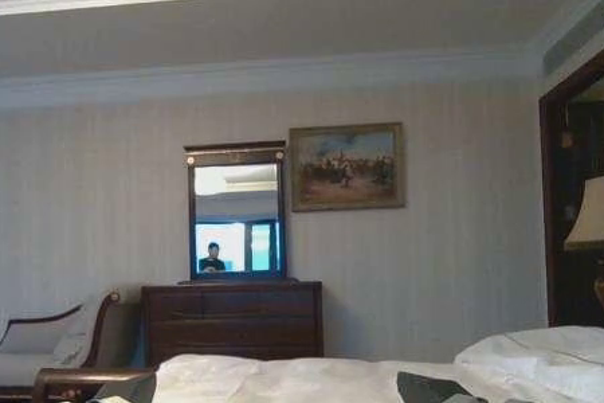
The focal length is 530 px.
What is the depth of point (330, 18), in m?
3.19
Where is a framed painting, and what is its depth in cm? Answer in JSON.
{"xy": [346, 167], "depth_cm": 374.5}
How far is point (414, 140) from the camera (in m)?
3.71
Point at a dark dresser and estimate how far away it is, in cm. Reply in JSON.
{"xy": [269, 321], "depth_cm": 328.5}
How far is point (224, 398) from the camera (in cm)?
117.5
